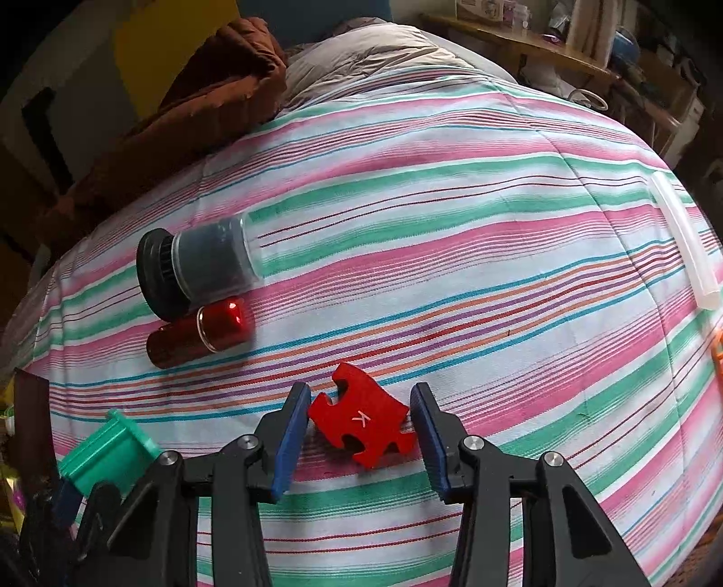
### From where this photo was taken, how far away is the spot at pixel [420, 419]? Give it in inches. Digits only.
4

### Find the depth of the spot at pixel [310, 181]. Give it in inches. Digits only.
7

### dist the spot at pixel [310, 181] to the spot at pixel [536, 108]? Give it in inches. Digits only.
11

